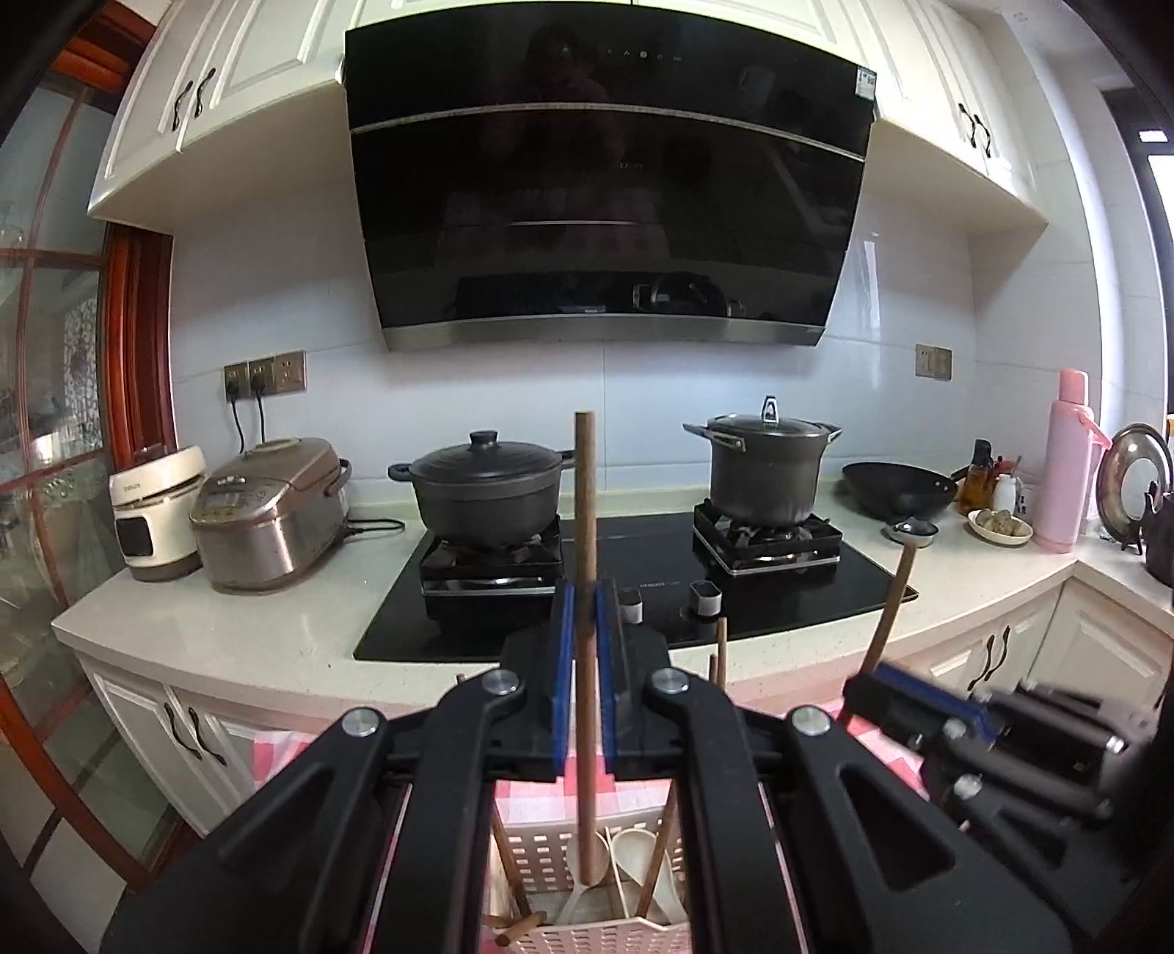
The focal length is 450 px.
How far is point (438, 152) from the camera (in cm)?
54.9
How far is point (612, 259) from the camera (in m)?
0.728
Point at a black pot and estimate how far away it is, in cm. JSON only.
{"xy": [486, 492], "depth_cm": 59.5}
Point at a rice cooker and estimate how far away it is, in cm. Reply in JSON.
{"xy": [266, 514], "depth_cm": 58.5}
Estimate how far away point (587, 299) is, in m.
0.780
